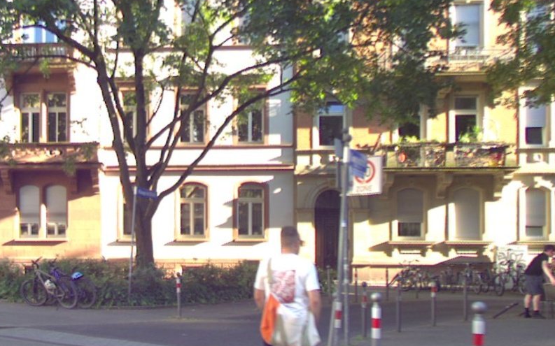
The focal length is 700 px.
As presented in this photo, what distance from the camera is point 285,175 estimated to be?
1160 inches

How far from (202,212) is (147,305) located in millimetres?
12866

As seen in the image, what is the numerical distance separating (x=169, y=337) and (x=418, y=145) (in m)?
18.3

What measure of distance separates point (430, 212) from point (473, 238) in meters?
2.00

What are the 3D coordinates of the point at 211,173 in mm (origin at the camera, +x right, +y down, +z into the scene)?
(-2744, -11, 29064)

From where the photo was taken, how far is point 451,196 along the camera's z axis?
3022 centimetres

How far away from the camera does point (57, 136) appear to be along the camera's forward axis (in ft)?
111

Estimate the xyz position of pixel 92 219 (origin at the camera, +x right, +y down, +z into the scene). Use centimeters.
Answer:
(-761, 180, 2813)

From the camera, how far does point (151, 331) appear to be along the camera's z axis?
13123 millimetres

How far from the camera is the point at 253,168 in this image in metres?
29.2

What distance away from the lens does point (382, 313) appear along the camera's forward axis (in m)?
7.31

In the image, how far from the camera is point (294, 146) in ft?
97.2

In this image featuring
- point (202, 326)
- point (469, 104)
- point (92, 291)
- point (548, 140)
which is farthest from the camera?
point (469, 104)

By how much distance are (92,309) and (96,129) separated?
44.5 feet

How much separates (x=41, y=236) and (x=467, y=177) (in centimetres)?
1736

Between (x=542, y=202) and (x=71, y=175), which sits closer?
(x=71, y=175)

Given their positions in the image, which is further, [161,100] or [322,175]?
[322,175]

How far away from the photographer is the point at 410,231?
100ft

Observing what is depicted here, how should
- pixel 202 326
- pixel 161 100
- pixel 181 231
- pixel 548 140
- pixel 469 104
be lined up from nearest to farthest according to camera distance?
pixel 202 326 → pixel 161 100 → pixel 181 231 → pixel 548 140 → pixel 469 104

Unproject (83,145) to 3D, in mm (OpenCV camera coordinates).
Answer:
(-6772, -1000, 24023)

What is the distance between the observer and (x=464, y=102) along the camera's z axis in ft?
110

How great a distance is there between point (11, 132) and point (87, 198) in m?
5.06

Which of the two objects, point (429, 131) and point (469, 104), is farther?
point (469, 104)
